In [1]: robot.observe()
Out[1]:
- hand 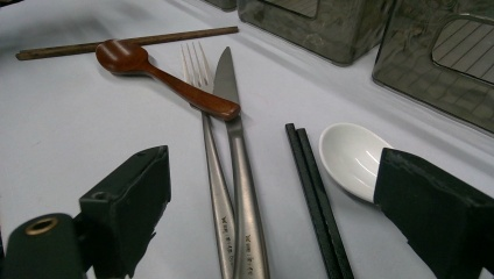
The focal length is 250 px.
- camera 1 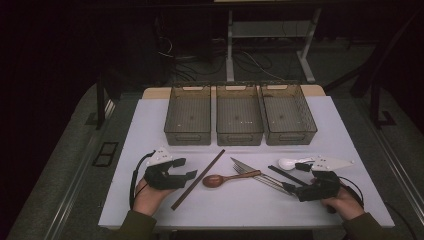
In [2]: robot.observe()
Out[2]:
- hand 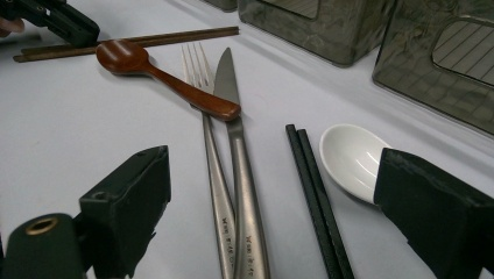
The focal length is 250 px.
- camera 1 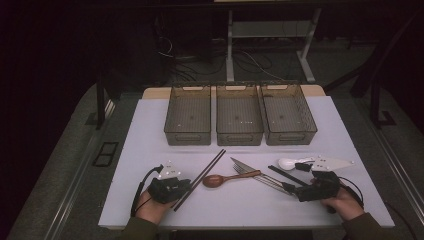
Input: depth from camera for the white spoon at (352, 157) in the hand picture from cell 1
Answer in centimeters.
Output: 14.3 centimetres.
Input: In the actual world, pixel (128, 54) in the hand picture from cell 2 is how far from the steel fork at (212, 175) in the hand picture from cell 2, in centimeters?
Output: 15.5 centimetres.
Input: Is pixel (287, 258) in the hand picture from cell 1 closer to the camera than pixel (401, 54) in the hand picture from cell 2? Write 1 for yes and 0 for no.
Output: 1
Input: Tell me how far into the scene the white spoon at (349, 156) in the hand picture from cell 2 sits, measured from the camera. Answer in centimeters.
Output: 14.3 centimetres.
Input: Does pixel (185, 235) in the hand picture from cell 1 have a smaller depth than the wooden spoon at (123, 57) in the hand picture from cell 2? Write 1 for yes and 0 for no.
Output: 1
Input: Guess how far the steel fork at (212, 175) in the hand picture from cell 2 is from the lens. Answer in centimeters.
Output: 15.5 centimetres.
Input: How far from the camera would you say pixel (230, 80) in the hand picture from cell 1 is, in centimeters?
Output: 21.4 centimetres.
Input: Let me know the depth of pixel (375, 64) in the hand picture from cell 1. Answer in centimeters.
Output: 18.9 centimetres.
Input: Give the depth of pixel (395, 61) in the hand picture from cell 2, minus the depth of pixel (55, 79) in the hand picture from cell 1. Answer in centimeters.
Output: -7.9 centimetres.
